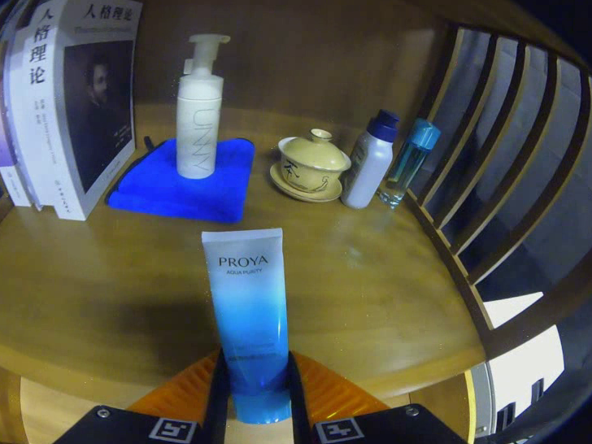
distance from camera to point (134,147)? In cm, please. 30.3 centimeters.
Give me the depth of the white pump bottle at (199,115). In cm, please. 21.4 centimeters.
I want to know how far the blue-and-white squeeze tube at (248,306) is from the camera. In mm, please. 114 millimeters.
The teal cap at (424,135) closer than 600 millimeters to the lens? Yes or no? Yes.
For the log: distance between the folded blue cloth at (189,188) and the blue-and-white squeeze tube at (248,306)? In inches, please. 6.8 inches.
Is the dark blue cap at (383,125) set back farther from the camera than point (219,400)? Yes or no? Yes.
